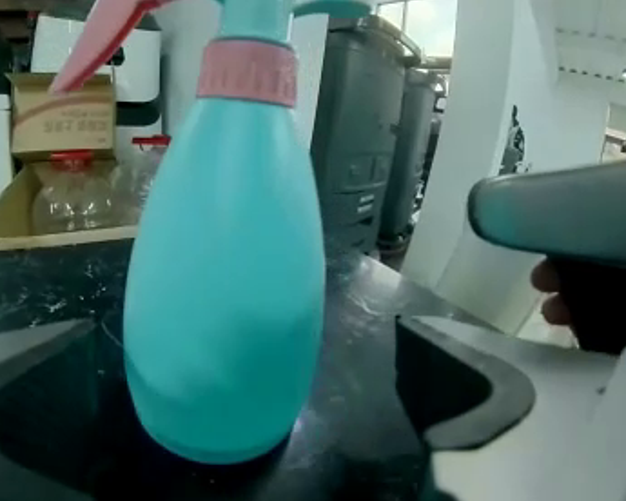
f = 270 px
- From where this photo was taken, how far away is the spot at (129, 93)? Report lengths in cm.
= 74.1
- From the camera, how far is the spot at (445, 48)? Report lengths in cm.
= 504.6
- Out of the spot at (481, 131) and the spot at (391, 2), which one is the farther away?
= spot at (391, 2)
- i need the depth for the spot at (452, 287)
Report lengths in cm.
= 38.7
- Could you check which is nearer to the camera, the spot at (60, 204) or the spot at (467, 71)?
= spot at (60, 204)
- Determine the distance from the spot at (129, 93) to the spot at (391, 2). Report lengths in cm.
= 743.4
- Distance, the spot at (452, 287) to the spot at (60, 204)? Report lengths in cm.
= 82.5
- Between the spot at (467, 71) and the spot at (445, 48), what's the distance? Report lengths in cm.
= 614.8
